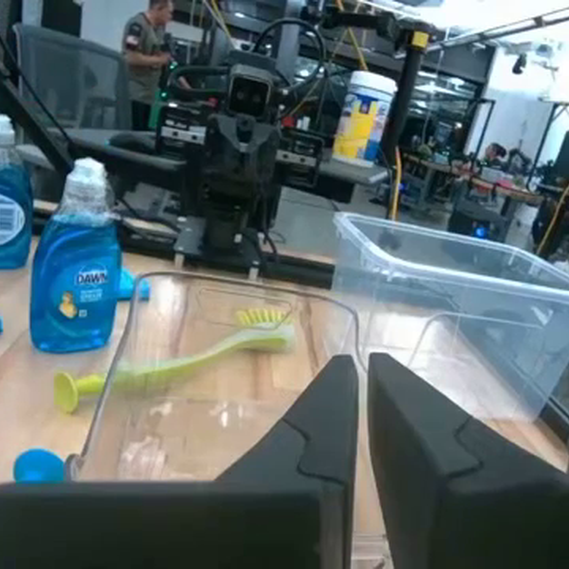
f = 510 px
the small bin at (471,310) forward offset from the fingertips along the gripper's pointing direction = 0.318 meters.
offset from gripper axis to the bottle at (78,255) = 0.206 meters left; 0.067 meters down.
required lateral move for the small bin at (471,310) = Right.
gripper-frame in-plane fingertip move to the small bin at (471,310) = 0.127 meters right; 0.122 meters down.
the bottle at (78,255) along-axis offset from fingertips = 0.306 meters.
